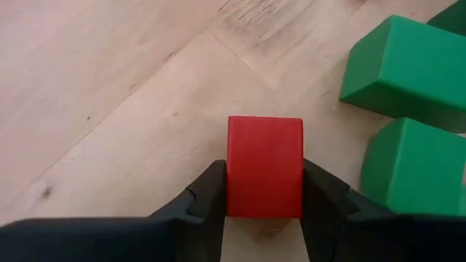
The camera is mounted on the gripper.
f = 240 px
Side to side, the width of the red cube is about 2.8cm.
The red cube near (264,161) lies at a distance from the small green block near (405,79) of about 6.1cm.
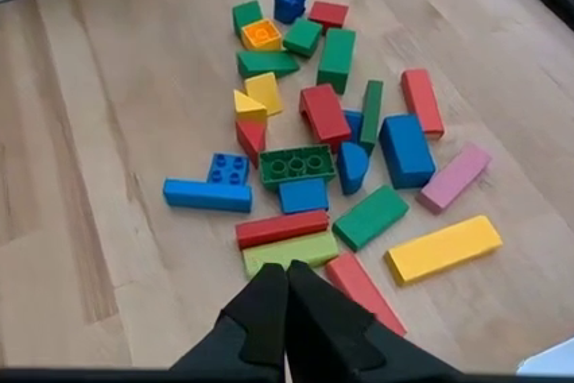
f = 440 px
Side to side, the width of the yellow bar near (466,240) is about 2.9cm.
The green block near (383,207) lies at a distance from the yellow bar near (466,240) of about 7.0cm.
